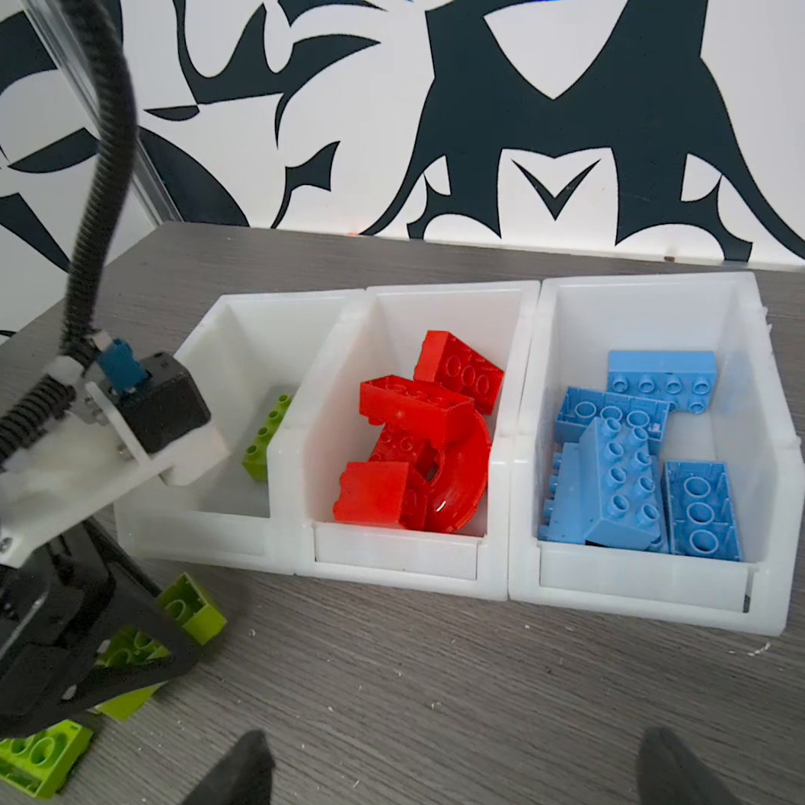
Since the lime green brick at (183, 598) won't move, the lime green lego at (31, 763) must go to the right in the image to meet it.
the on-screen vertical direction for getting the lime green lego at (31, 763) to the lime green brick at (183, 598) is up
